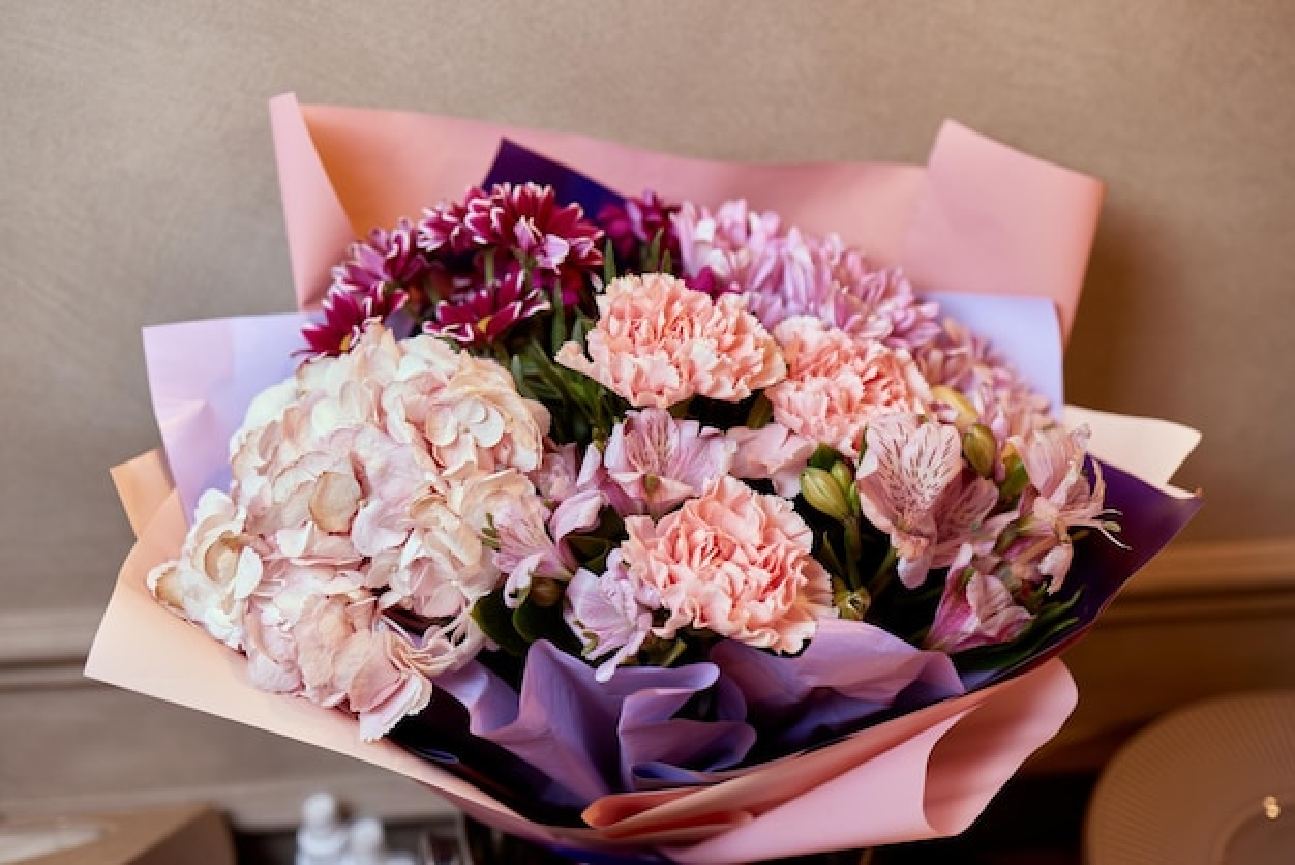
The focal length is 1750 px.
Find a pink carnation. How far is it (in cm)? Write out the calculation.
Position in the image: (675, 344)
Endpoints: (565, 344), (780, 356)
Apparent span = √((780 − 565)² + (356 − 344)²) = 215 px
Real span ≈ 7.3 cm
Depth = focal length × real span ÷ apparent span = 1750 × 7.3 ÷ 215 = 59.4 cm
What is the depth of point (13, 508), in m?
0.82
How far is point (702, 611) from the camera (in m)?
0.55
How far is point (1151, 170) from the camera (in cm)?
85.0
